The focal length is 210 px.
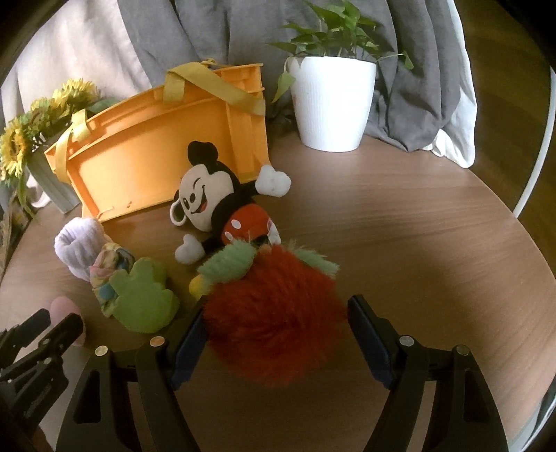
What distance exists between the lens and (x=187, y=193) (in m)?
0.171

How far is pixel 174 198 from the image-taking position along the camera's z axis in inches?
8.44

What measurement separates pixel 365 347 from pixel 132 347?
0.532ft

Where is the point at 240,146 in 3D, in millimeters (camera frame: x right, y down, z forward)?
(-43, -100, 213)

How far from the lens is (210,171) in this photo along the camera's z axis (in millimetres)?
169

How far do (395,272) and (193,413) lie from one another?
0.184 m

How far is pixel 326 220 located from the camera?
8.06 inches

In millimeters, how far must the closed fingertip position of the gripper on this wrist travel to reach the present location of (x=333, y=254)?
68

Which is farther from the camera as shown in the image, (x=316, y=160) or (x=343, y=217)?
(x=316, y=160)

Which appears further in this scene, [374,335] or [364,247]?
[364,247]

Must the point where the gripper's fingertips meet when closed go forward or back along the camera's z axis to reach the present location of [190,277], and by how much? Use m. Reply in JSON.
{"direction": "forward", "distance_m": 0.037}

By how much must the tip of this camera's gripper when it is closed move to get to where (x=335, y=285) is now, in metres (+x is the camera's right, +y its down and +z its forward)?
(0.040, -0.001, 0.027)

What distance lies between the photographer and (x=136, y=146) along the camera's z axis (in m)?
0.176

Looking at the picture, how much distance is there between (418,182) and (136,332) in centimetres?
36.9

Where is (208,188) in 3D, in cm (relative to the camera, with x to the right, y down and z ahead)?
(-6.0, -4.2, 16.6)

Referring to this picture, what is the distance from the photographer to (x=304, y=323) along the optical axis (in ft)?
0.297

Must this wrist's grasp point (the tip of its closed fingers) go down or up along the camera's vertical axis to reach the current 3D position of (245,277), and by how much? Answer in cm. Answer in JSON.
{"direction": "up", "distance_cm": 1.8}

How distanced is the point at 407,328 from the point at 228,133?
239 millimetres

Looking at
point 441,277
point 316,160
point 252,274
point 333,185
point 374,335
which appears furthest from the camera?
point 316,160

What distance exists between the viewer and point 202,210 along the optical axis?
0.170 metres

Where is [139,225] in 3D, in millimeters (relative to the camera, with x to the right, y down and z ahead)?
(-168, -16, 215)

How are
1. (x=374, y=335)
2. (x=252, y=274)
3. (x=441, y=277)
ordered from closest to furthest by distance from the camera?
1. (x=374, y=335)
2. (x=252, y=274)
3. (x=441, y=277)

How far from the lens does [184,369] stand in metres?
0.064

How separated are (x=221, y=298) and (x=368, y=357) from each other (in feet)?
0.238

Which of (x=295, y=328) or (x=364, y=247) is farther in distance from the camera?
(x=364, y=247)

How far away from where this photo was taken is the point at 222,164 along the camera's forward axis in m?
0.180

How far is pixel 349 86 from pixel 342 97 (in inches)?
0.79
